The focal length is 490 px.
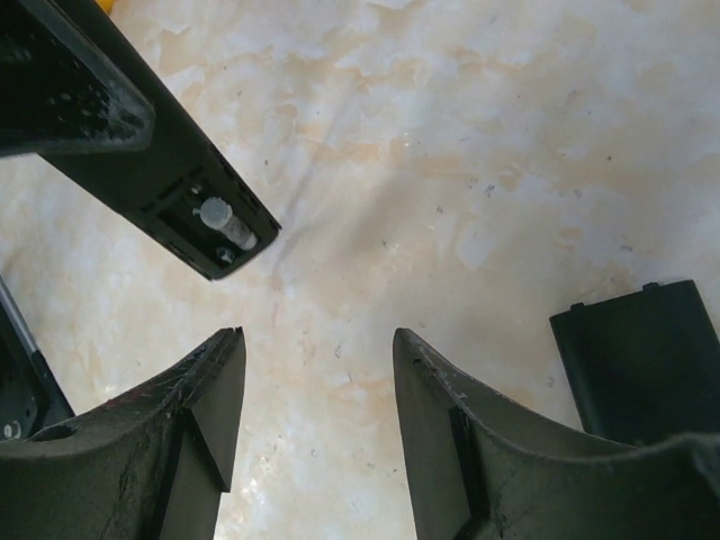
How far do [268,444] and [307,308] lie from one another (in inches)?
2.67

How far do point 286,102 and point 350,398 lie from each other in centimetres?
13.8

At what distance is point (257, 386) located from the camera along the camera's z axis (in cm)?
22.9

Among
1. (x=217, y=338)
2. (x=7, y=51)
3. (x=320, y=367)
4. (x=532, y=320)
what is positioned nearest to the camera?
(x=7, y=51)

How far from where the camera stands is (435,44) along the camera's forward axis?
0.188m

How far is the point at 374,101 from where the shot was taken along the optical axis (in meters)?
0.201

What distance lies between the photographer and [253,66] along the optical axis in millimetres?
241

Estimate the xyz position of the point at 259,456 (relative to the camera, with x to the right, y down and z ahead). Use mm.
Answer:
(-48, 88, 226)

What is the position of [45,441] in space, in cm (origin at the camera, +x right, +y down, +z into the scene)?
(-4.3, 2.4, 6.4)

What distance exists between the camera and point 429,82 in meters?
0.188

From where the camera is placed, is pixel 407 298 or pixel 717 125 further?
pixel 407 298

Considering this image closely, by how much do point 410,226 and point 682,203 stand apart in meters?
0.086

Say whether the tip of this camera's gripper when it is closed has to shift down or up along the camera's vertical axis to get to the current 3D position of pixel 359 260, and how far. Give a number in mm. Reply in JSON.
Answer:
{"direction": "up", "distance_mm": 25}

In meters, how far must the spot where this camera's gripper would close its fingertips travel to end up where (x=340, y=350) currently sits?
0.058

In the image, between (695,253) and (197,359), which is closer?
(197,359)

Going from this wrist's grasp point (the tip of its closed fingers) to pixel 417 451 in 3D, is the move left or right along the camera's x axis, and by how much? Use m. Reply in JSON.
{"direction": "right", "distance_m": 0.027}

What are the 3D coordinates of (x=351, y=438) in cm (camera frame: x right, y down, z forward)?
(-0.4, 6.9, 19.9)

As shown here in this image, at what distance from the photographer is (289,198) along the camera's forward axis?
0.734 ft

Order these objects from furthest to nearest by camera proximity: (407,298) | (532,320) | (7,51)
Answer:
(407,298)
(532,320)
(7,51)

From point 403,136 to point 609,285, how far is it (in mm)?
92

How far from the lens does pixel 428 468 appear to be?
0.102m

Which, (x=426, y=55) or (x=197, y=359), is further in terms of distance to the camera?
(x=426, y=55)

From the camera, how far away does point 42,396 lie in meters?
0.337

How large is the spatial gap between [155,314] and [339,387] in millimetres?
133

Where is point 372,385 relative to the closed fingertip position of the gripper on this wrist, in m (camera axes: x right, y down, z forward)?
(0.019, 0.025, 0.047)

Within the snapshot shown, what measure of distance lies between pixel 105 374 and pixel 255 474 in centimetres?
14.1

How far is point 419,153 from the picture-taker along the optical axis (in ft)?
0.621
